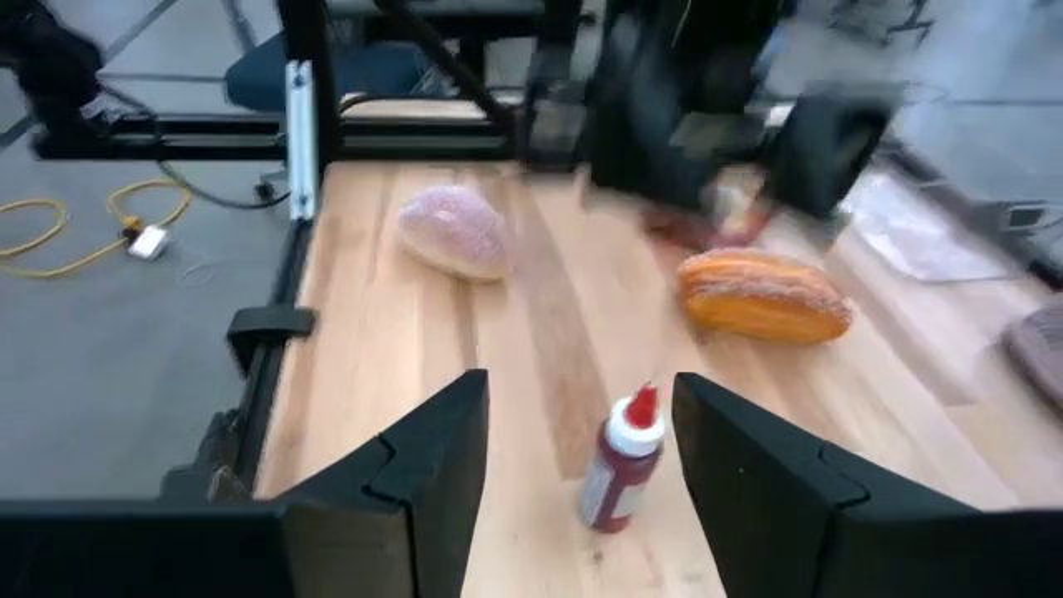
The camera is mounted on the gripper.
Please check if the small sauce bottle's width goes beyond 5.6 cm.
=> no
I'd like to know the width of the golden bread roll at [754, 293].
=> 6.6 cm
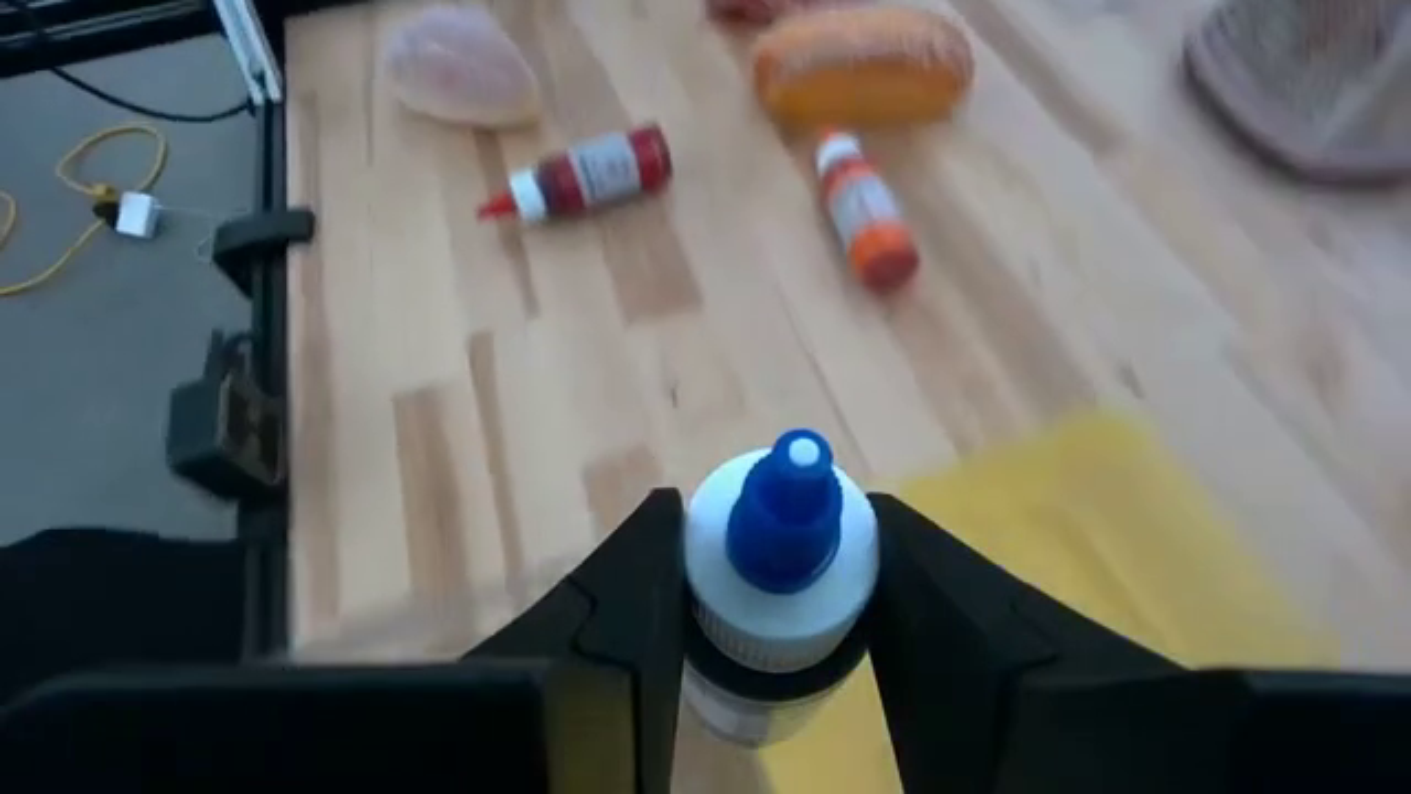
Please check if the white label at [605, 157]'s width goes beyond 2 cm.
=> yes
